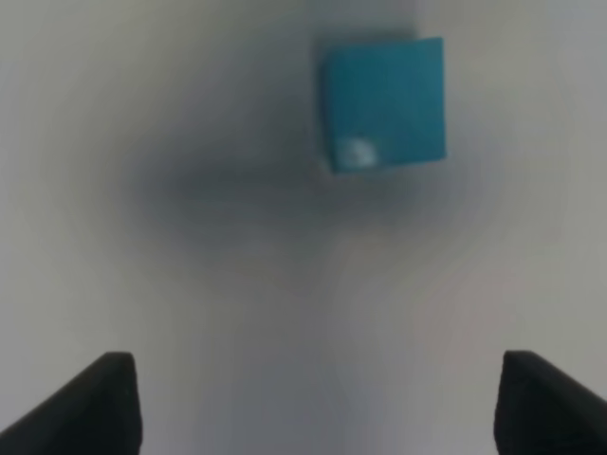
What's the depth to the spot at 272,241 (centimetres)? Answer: 26.4 cm
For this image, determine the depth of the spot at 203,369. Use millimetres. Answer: 276 mm
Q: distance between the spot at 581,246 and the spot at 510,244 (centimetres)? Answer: 3.2 cm
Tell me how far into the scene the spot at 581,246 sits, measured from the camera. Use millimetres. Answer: 265 mm
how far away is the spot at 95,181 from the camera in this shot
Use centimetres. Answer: 25.9 cm
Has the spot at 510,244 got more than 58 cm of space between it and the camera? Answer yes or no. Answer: no
